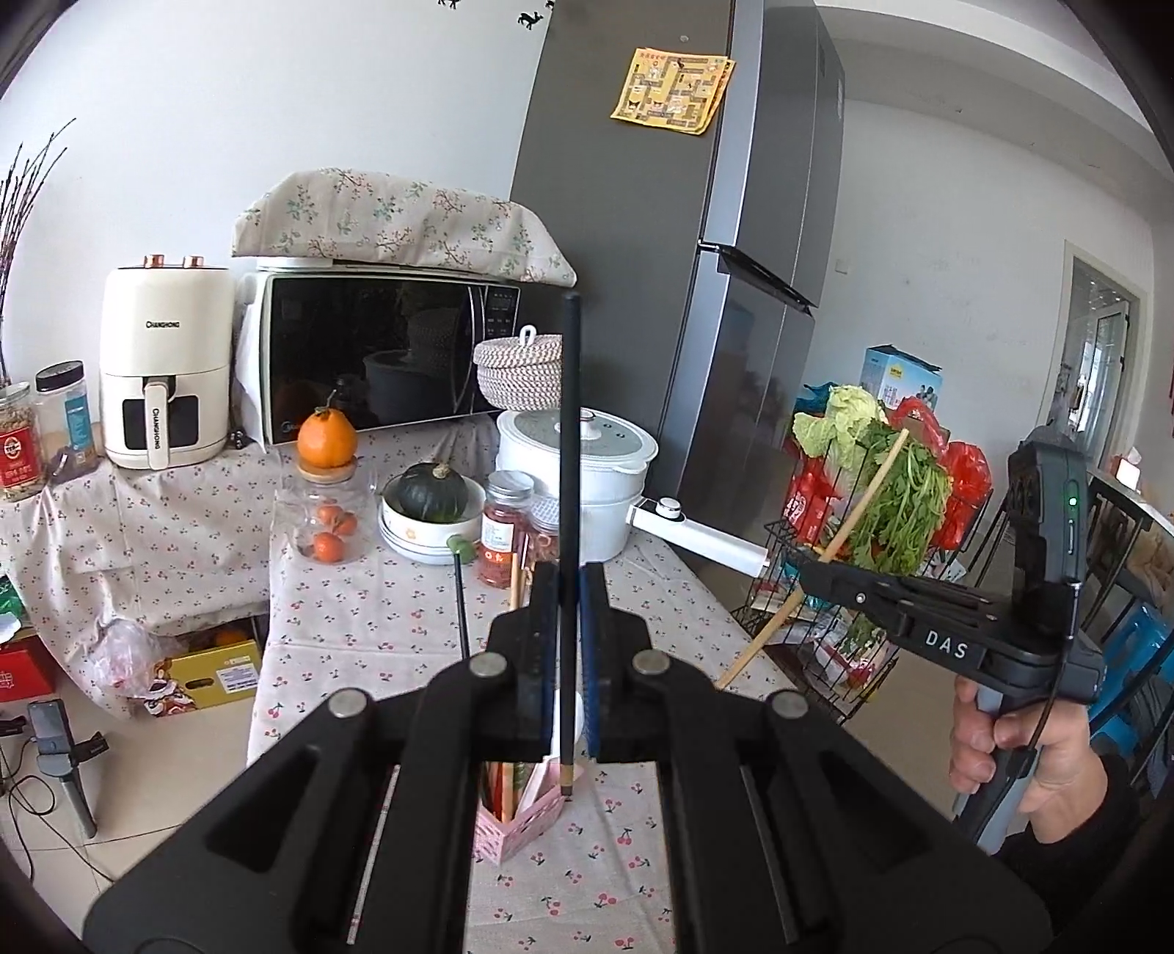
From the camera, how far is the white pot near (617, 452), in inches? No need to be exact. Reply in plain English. In camera coordinates, the white pot near (617, 452) has a depth of 24 inches.
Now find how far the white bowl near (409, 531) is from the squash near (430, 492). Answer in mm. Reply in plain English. In the real scene, the squash near (430, 492) and the white bowl near (409, 531) are separated by 61 millimetres, point to point.
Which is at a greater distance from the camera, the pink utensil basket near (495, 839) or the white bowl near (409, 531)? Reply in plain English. In terms of distance to the camera, between the pink utensil basket near (495, 839) and the white bowl near (409, 531) the larger belongs to the white bowl.
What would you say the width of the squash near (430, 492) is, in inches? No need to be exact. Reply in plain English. The squash near (430, 492) is approximately 4 inches in width.
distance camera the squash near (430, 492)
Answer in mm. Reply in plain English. The z-distance from the camera to the squash near (430, 492) is 580 millimetres.
